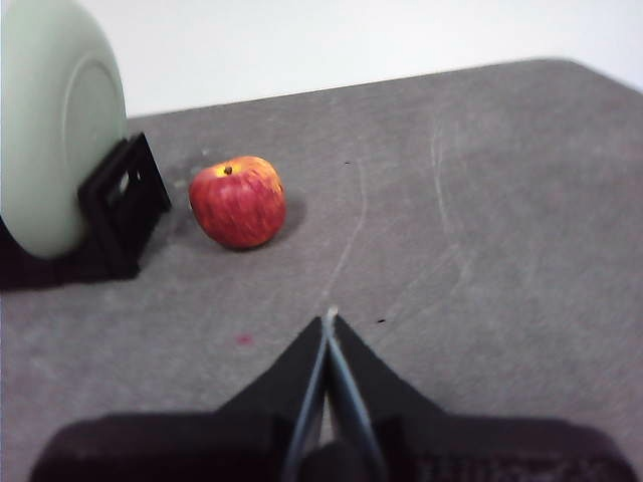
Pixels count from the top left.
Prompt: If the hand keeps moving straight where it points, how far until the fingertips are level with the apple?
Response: about 21.3 cm

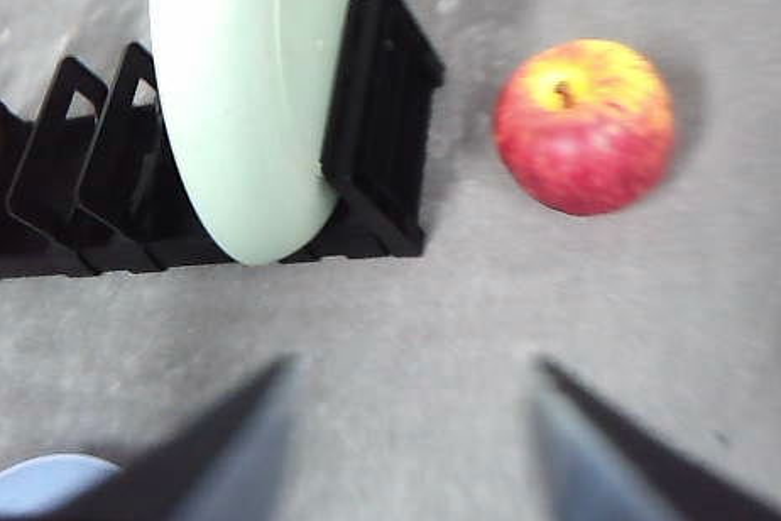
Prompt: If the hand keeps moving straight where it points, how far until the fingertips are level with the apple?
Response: about 18.4 cm

